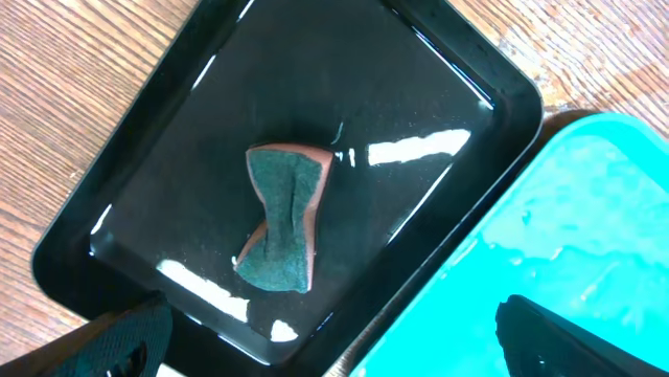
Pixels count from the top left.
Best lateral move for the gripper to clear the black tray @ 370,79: left.
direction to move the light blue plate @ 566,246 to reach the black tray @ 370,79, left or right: left
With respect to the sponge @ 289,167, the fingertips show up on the right side of the frame.
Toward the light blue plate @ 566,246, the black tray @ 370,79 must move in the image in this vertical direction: down.
